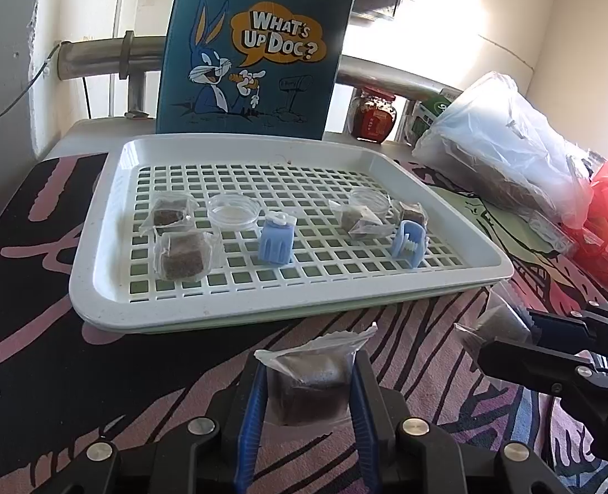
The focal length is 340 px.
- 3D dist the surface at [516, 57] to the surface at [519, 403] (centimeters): 260
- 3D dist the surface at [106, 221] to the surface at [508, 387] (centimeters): 28
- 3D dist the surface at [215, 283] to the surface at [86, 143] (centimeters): 34
